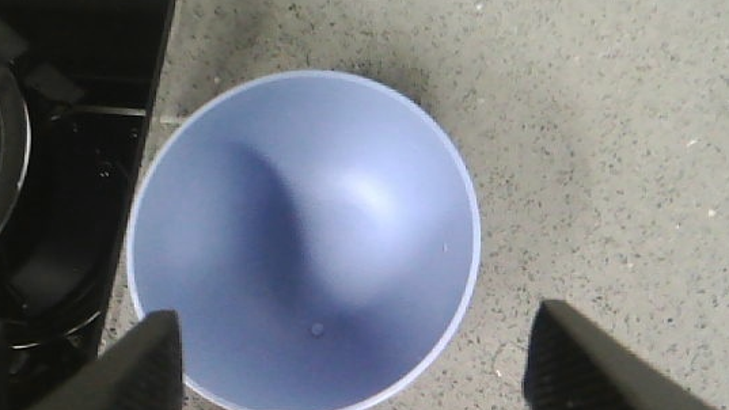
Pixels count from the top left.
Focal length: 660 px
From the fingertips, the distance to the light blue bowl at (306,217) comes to 229 mm.
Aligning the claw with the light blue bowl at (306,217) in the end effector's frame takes 26 mm left and 72 mm down.
